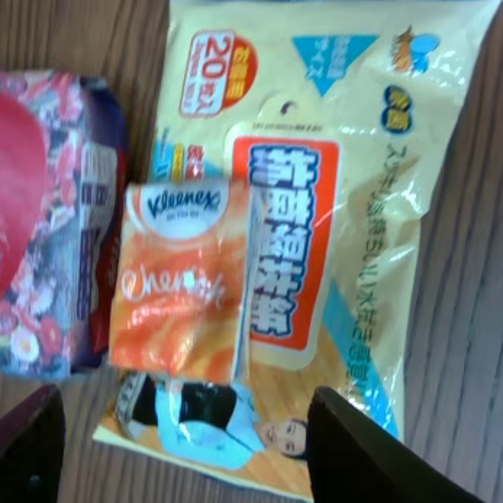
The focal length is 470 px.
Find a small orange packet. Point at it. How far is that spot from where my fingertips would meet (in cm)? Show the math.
Where the fingertips would meet: at (181, 412), depth ≈ 9.5 cm
Small orange packet: at (192, 221), depth ≈ 18.4 cm
Ahead = object depth − fingertip depth = 18.4 − 9.5 = 8.9 cm
Right of the fingertips ≈ 0.4 cm
Down from the fingertips ≈ -4.2 cm
Straight-line distance = √(ahead² + right² + down²) = √(8.9² + 0.4² + (-4.2)²) = 9.8 cm
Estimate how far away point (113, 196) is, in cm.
20.9
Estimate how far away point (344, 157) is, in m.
0.186
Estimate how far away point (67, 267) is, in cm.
19.0
